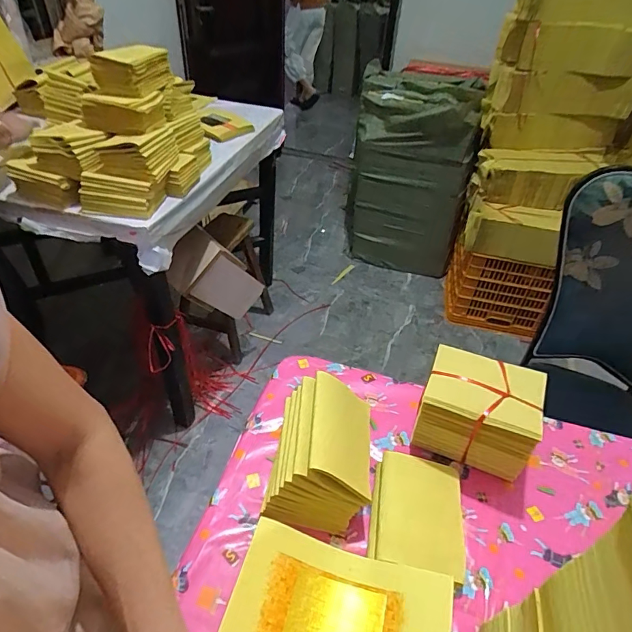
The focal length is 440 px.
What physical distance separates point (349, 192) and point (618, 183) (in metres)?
1.967

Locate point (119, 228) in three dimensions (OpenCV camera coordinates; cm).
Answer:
(-46.7, -20.9, 104.5)

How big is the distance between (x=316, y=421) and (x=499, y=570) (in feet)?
1.026

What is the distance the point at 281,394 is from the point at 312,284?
139.6 cm

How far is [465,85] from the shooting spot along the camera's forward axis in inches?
76.90

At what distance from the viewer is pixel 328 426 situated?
59.7cm

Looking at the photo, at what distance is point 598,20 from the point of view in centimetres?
130.6

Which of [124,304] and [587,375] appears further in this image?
[124,304]

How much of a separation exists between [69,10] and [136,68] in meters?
1.290

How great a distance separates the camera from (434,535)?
583 millimetres

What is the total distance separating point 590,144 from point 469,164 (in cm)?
43.2

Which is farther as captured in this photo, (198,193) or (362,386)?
(198,193)

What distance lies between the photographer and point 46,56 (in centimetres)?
196.7

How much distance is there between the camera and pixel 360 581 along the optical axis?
19.14 inches

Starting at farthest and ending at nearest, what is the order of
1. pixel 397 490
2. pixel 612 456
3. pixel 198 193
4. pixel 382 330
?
pixel 382 330 → pixel 198 193 → pixel 612 456 → pixel 397 490

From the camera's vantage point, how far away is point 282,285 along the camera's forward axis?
217.0 cm

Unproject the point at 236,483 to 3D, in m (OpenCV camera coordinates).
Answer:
(-0.118, 0.248, 0.651)

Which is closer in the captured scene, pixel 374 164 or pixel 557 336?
pixel 557 336

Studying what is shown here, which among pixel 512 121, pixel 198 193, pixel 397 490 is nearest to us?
pixel 397 490

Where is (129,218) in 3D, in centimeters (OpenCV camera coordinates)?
(-43.8, -22.8, 103.1)

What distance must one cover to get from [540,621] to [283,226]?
2412mm

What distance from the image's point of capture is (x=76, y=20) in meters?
1.922

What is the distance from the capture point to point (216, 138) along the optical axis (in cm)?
145.6
